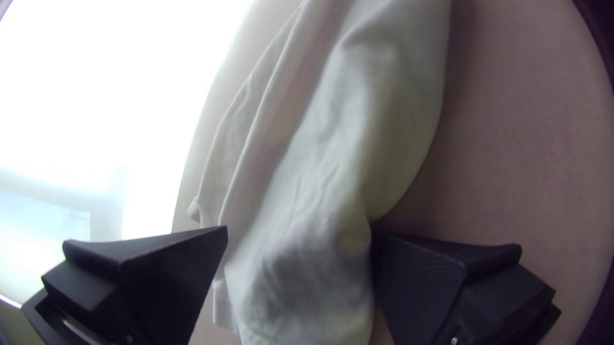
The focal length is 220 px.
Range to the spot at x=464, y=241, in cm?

7.0 centimeters

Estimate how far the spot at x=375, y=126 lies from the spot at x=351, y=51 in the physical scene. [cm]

3.6 centimeters

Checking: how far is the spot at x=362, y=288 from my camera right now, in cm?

7.8 centimeters

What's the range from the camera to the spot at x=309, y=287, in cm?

8.4 centimeters

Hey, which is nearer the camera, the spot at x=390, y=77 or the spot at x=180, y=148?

the spot at x=390, y=77

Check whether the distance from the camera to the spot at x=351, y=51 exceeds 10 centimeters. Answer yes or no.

no

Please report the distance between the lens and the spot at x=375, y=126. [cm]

7.1 centimeters

